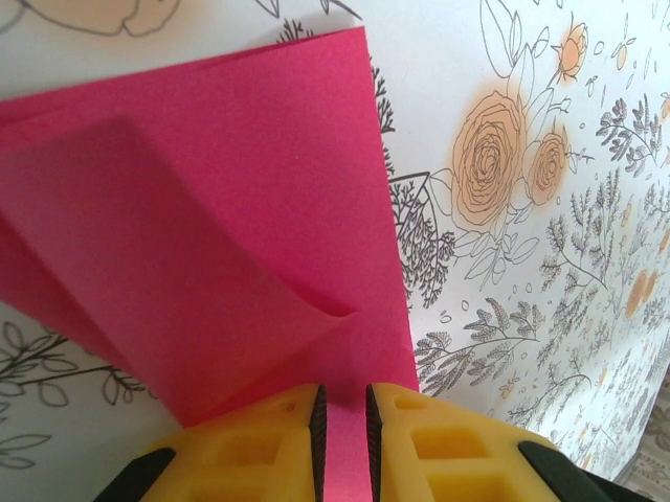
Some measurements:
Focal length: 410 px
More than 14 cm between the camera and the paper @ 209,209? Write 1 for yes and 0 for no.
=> 0
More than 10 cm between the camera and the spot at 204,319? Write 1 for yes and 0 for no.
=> 0
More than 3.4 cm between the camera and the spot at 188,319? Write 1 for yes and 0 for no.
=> 1
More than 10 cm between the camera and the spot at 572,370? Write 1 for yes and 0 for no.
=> 1
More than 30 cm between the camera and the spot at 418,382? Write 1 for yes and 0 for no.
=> 0
